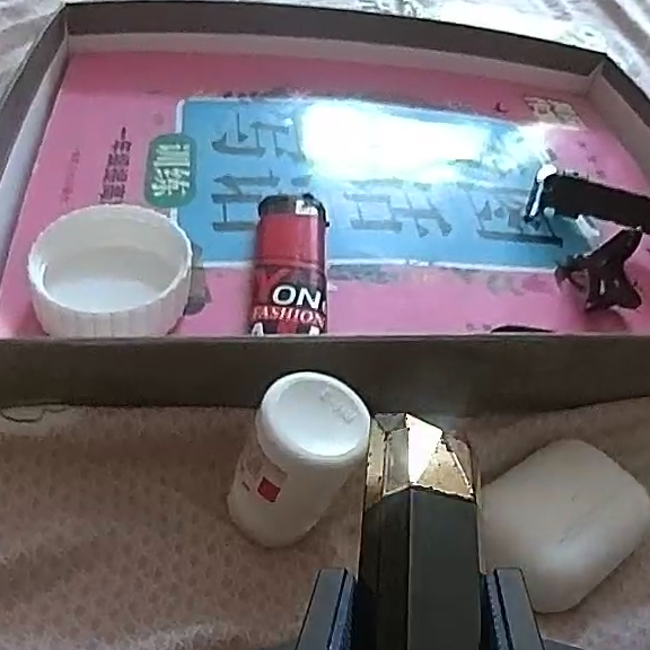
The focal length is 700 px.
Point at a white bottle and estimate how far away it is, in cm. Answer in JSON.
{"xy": [298, 459], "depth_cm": 15.2}
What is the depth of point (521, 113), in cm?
34.5
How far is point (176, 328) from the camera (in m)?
0.201
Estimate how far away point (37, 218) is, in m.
0.212
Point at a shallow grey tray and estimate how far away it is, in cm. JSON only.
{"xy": [369, 359], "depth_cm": 18.3}
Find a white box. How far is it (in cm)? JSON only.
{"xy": [564, 520], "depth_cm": 19.5}
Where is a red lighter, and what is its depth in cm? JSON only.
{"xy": [288, 268], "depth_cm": 21.3}
